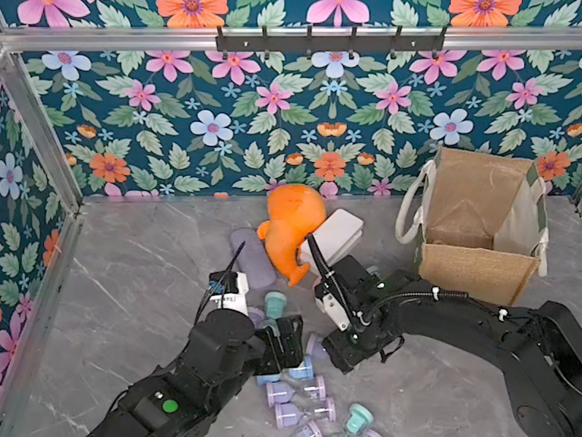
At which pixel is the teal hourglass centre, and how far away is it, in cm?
(360, 416), 88.3 cm
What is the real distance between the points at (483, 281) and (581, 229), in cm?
50.7
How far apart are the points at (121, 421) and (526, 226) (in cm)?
77.4
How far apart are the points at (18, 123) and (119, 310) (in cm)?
41.9
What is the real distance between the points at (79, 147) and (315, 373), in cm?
70.3
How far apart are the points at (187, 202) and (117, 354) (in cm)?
40.0
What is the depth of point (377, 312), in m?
0.707
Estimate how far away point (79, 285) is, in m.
1.095
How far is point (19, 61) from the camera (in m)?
0.990
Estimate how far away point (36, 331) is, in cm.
107.2
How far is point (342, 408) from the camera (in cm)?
90.4
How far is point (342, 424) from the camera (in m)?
0.882
